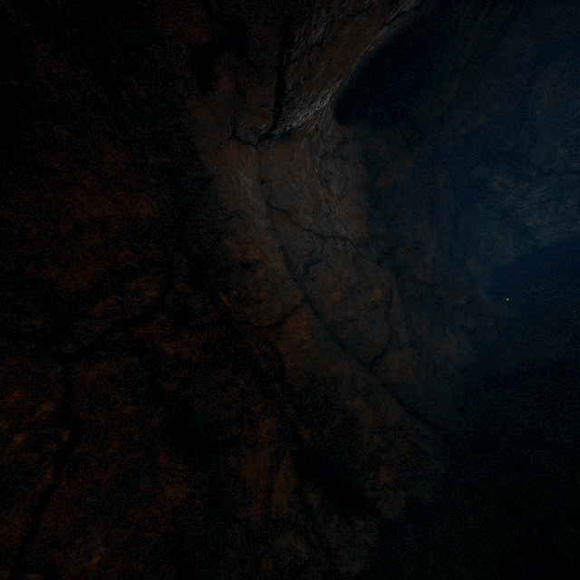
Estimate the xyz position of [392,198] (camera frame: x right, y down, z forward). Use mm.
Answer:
(2423, -2167, 6832)

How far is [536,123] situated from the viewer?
775 centimetres

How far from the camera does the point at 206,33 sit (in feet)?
8.45

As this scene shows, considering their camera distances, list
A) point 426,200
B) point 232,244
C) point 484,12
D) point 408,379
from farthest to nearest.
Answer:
point 426,200, point 484,12, point 408,379, point 232,244

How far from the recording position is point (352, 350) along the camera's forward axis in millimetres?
4250

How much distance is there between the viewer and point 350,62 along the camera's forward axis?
3342 millimetres

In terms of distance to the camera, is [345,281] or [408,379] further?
[345,281]

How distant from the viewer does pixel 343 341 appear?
4.32 metres

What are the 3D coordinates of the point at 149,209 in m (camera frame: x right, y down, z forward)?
(-1.50, -0.85, 3.09)

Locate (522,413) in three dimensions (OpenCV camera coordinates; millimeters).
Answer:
(2535, 1349, 3162)

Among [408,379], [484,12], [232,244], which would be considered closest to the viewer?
[232,244]

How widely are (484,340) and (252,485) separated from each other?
16.3ft

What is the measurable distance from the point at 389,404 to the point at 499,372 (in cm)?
167

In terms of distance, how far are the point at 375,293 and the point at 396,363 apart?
121cm

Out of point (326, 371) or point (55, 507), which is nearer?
point (55, 507)

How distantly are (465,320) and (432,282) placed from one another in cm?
98

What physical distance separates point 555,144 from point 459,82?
460cm

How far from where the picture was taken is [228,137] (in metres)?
3.51

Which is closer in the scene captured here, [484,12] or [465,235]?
[484,12]

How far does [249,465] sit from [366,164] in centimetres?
593

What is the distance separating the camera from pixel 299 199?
4633mm

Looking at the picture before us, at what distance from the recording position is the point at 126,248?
9.65 ft

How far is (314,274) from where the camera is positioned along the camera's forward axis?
14.9 ft
